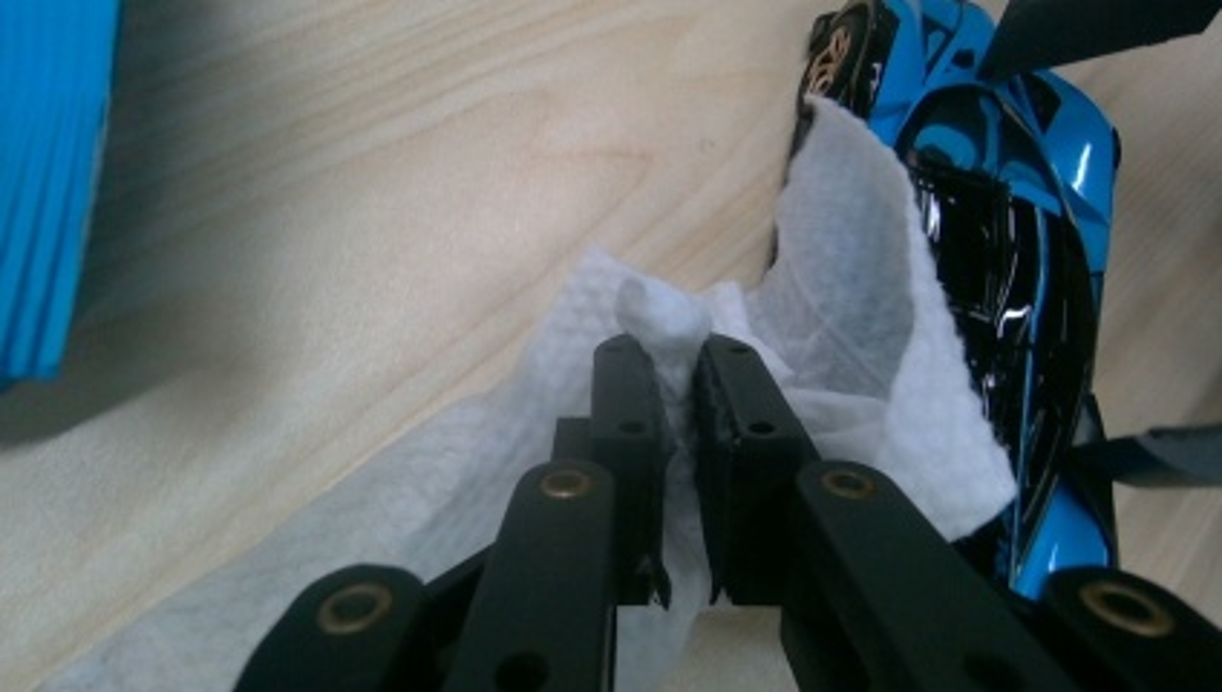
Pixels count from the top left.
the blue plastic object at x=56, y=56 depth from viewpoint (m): 0.07
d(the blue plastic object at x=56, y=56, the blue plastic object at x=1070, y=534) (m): 0.16
